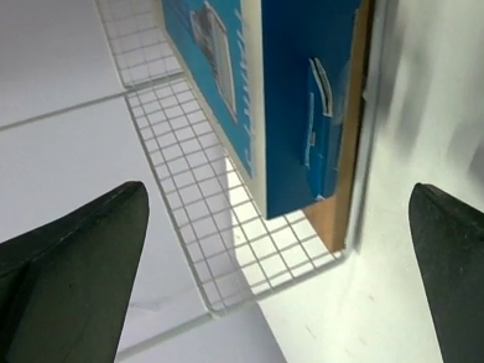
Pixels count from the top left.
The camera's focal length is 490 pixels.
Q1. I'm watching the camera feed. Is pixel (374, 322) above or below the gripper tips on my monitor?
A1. below

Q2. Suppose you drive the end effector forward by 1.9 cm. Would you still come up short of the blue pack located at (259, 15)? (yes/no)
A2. yes

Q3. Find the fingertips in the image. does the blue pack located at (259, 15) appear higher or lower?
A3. higher

